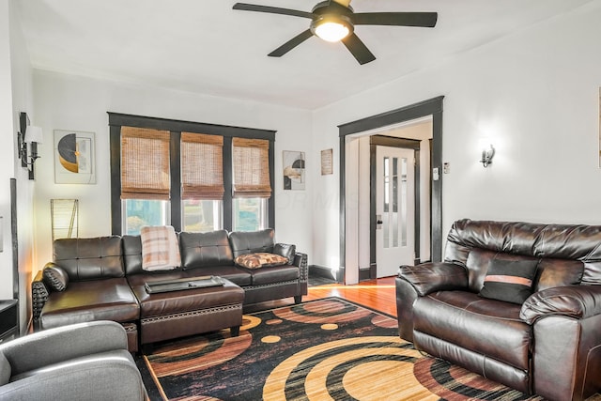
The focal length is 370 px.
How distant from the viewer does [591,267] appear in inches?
103

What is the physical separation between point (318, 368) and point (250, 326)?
3.80ft

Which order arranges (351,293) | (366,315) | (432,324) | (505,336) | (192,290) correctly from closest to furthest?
(505,336)
(432,324)
(192,290)
(366,315)
(351,293)

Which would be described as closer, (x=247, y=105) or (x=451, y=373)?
(x=451, y=373)

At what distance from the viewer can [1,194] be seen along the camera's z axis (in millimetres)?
2723

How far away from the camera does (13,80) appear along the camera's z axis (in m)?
2.86

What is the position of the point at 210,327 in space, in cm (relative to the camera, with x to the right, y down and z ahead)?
(-80, 113, 334)

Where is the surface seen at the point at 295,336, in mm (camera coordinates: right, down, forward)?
(-48, 1265, 3465)

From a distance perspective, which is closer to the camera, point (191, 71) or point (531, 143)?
point (531, 143)

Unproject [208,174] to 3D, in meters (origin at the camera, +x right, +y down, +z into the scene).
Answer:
(-1.33, -0.38, 5.41)

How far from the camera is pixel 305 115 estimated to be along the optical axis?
20.9 feet

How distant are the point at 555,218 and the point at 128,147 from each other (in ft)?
15.7

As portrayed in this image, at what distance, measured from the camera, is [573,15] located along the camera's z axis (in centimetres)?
311

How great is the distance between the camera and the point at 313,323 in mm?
3830

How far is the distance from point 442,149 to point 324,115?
8.03 feet

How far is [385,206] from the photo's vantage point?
20.3ft

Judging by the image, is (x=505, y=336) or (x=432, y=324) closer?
(x=505, y=336)

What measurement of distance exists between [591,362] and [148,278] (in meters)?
3.75

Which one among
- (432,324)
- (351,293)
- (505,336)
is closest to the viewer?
(505,336)

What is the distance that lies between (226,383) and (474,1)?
340 centimetres

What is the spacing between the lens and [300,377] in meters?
2.68

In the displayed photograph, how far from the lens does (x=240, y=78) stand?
184 inches

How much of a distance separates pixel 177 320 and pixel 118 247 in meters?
1.45
